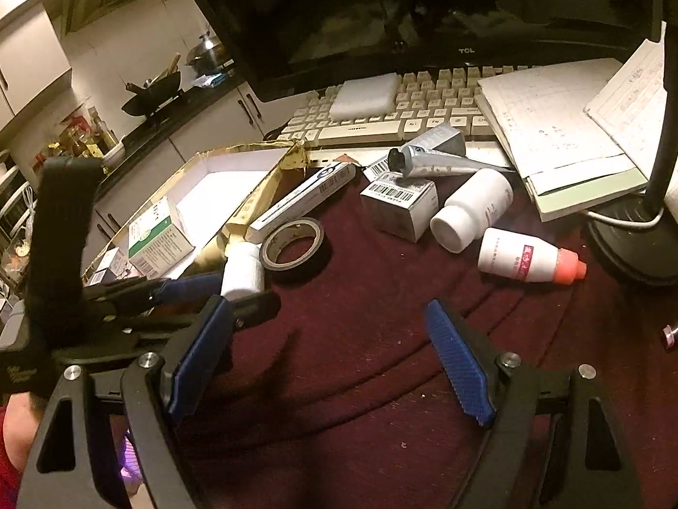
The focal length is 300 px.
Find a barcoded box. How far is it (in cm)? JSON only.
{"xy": [400, 200], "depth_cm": 19.8}
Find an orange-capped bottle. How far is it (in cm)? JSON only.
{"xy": [530, 260], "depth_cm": 13.6}
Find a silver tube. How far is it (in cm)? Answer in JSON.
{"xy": [434, 161], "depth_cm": 19.8}
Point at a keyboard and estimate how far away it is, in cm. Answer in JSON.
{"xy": [429, 104], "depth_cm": 29.3}
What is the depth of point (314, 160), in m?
0.348
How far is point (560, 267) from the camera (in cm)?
12.8
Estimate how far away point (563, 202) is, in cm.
14.9
